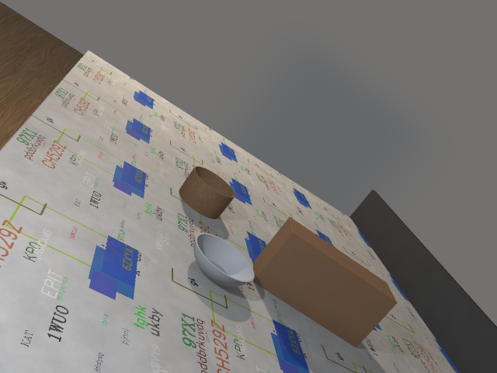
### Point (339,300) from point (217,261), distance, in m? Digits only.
0.245

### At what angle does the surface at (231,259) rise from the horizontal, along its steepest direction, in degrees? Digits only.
55

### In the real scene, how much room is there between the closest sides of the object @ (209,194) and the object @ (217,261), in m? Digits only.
0.149

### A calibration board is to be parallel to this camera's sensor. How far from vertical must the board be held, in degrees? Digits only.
15

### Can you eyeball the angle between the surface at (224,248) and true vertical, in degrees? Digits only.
26

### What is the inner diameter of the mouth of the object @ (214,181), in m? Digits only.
0.101

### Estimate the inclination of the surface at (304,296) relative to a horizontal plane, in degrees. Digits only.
90

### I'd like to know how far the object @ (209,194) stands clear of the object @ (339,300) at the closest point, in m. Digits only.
0.133

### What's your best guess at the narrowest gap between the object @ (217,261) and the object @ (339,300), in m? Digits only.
0.043

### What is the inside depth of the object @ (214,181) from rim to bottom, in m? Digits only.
0.057

